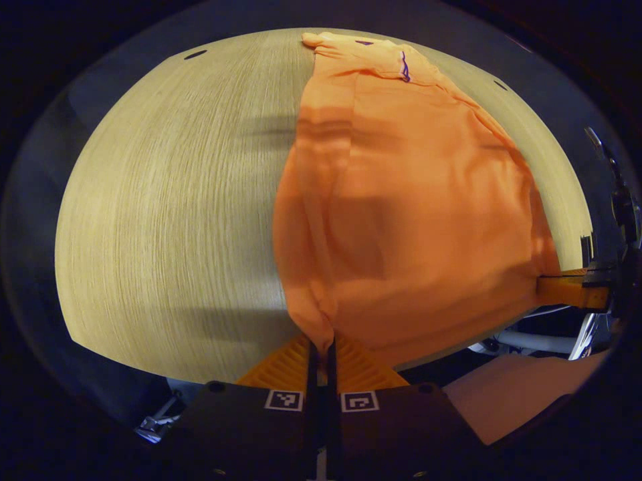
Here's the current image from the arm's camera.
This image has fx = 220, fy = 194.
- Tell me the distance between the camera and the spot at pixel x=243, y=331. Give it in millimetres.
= 132
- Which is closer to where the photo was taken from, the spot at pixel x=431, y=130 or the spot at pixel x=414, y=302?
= spot at pixel x=414, y=302
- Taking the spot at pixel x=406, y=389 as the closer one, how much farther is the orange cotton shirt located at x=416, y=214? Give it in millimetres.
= 93
